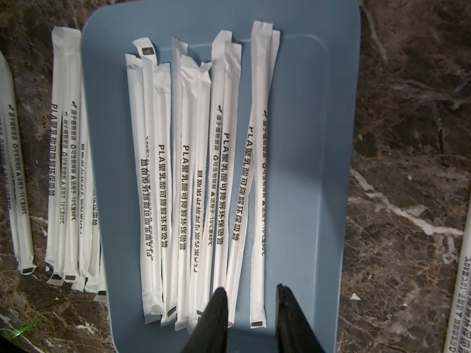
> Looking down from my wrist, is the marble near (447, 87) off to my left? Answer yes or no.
no
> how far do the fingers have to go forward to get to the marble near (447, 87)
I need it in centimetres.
8.9 centimetres
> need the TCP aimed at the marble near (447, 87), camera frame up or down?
up
